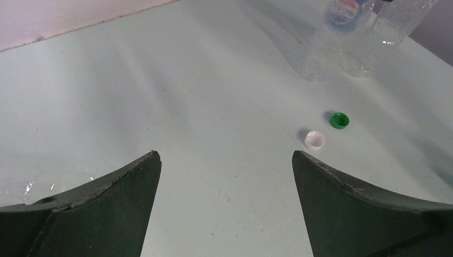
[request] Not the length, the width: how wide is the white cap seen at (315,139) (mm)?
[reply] 35 millimeters.
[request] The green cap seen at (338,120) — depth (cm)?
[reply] 41.4 centimeters.
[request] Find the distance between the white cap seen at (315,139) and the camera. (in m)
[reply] 0.390 meters.
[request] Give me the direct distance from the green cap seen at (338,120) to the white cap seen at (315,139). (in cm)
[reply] 6.7 centimeters.
